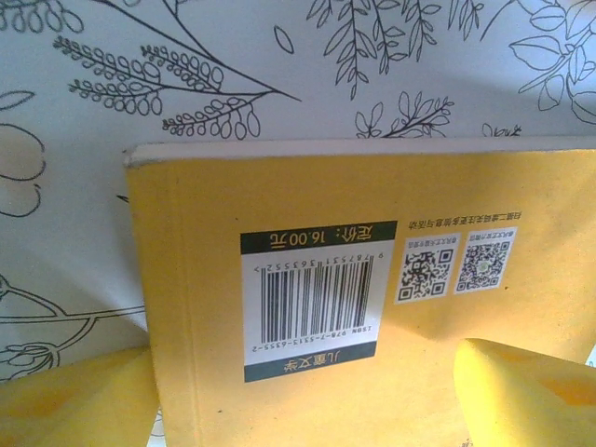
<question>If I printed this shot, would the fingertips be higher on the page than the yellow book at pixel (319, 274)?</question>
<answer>No.</answer>
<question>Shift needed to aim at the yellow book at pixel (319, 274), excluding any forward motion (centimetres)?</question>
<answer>0.2 cm to the right and 2.8 cm up, roughly.</answer>
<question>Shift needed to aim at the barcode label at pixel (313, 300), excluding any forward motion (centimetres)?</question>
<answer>0.1 cm to the right and 2.1 cm up, roughly.</answer>
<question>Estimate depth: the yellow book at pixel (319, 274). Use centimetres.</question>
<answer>Close to 7.8 cm.</answer>
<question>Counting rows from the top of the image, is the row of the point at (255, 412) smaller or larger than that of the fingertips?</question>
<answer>The row number is larger for the point at (255, 412).</answer>
